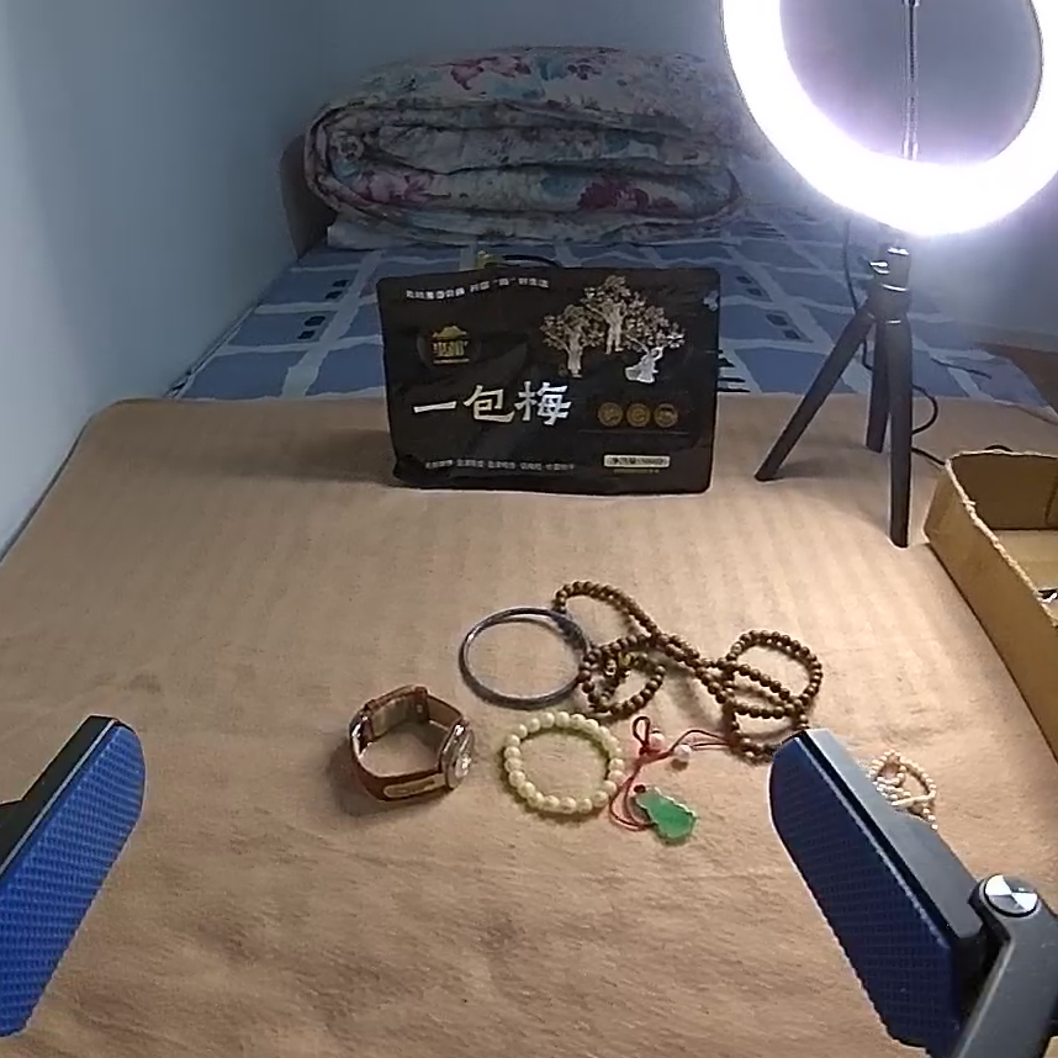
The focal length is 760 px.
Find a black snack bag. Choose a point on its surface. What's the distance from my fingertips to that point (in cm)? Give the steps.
Where the fingertips would meet: pixel (446, 712), depth ≈ 13.1 cm
Black snack bag: pixel (518, 377), depth ≈ 52.8 cm
Ahead = object depth − fingertip depth = 52.8 − 13.1 = 39.7 cm
Right of the fingertips ≈ 5.0 cm
Down from the fingertips ≈ -13.0 cm
Distance = √(ahead² + right² + down²) = √(39.7² + 5.0² + (-13.0)²) = 42.1 cm
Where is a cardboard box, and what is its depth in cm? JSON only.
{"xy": [1025, 539], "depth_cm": 44.5}
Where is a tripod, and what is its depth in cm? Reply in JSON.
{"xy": [888, 300], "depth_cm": 44.5}
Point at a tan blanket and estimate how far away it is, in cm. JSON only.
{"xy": [628, 1046], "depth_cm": 22.6}
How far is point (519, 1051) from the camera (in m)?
0.230
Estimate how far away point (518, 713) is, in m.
0.376
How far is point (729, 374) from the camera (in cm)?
73.1
